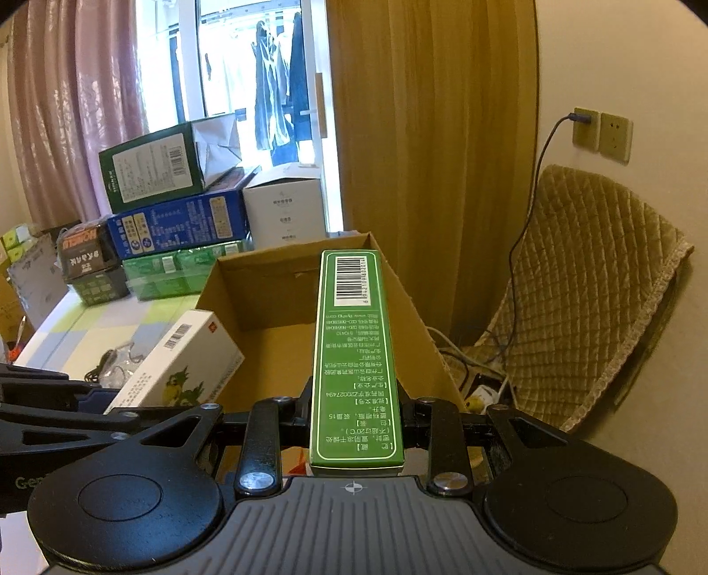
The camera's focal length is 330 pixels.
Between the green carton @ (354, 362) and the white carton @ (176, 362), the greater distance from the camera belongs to the white carton.
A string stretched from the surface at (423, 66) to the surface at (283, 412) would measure 28.7 in.
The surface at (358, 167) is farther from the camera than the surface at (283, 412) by 22.9 in.
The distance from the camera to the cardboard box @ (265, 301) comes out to 18.0 in.
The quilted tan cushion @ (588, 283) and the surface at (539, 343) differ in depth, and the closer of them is the quilted tan cushion @ (588, 283).
